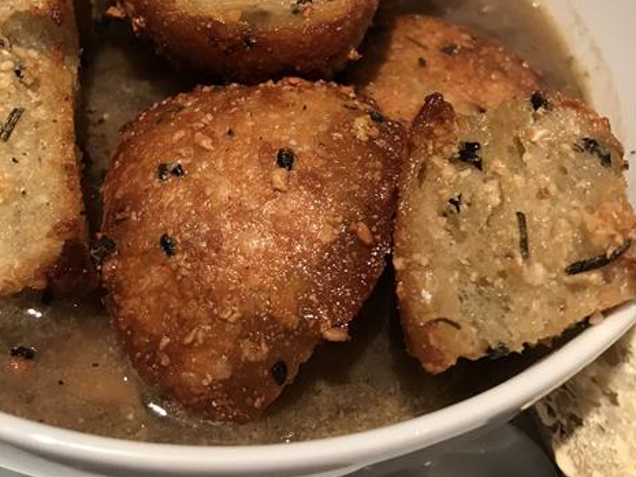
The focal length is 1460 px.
Operator: Any idea how wide the chopped herb @ x=597, y=260 is?
Robot: about 0.2cm
Operator: Determine the length of the chopped herb @ x=597, y=260.
Robot: about 1.2cm
Operator: i need the depth for the chopped herb @ x=597, y=260
Robot: about 25.2cm
